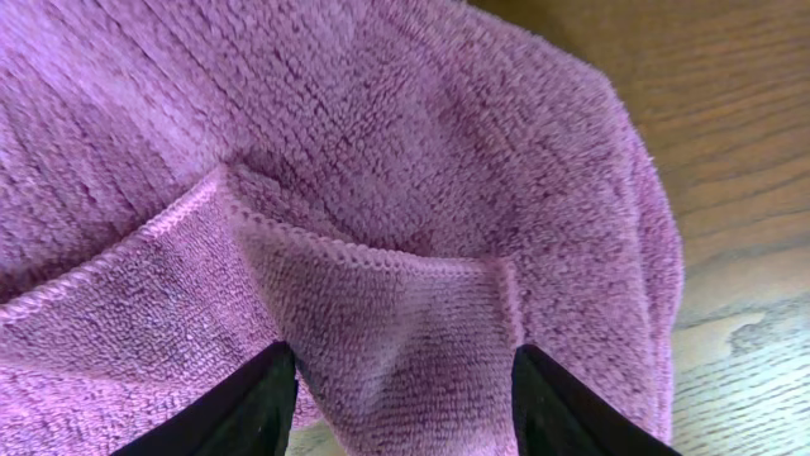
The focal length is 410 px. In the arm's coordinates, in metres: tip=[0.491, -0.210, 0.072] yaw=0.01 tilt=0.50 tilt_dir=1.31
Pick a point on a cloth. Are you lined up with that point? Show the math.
Cloth: pixel (344, 177)
Spot straight below the gripper: (391, 357)
Offset right in the picture ≈ -0.013 m
Offset up in the picture ≈ 0.050 m
Picture right, in the arm's axes = (cos(yaw), sin(yaw)) = (cos(0.01), sin(0.01)) = (1.000, 0.010)
Picture up, in the arm's axes = (-sin(yaw), cos(yaw)) = (-0.010, 1.000)
Move = offset right × picture right + offset up × picture up = -0.013 × (1.000, 0.010) + 0.050 × (-0.010, 1.000) = (-0.013, 0.050) m
Goal = tip + move = (0.491, -0.210) + (-0.013, 0.050) = (0.478, -0.160) m
Distance to move = √((-0.013)² + 0.050²) = 0.052 m
Lined up (within 0.02 m)? 0.052 ≥ 0.02, so no
